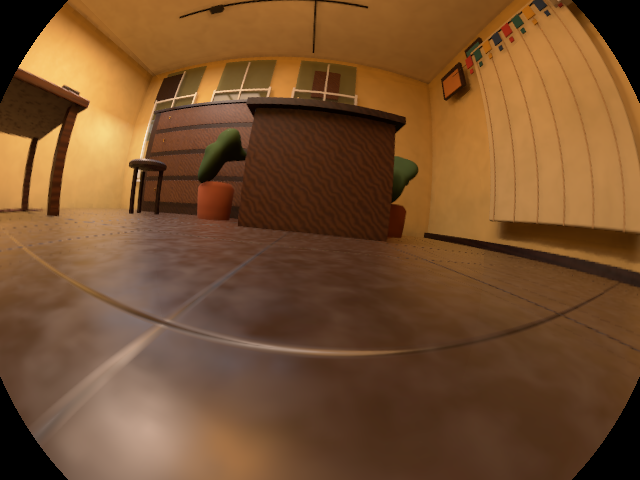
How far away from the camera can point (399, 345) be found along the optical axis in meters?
0.129

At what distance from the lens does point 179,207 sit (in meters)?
2.183

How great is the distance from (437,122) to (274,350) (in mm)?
4061

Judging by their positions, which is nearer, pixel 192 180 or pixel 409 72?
pixel 192 180

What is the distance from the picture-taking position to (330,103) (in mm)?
1014

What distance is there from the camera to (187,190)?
2153 mm

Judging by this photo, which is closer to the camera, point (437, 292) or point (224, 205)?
point (437, 292)

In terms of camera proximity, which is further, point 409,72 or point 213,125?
point 409,72

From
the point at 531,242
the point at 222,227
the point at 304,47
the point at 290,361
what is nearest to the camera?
the point at 290,361

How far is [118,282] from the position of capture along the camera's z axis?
14.4 cm

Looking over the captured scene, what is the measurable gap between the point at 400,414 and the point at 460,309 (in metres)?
0.180

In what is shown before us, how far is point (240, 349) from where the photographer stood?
0.354ft

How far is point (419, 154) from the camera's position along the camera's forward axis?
311.4cm

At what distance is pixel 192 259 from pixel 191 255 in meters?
0.030

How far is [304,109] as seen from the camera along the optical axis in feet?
3.459

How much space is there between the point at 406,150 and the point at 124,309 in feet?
12.255

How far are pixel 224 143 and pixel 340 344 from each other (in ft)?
5.403

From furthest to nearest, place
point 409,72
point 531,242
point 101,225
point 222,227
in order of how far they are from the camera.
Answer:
point 409,72 > point 531,242 > point 222,227 > point 101,225

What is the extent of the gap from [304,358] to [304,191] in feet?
3.463

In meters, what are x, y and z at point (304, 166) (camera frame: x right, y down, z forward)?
(-0.085, -0.401, 1.095)

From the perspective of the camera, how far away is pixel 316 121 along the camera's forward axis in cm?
107.0

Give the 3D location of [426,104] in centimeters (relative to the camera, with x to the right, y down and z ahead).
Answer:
(200.7, -255.4, 301.8)

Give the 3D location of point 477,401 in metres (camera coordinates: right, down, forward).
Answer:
(0.082, 0.084, 0.064)
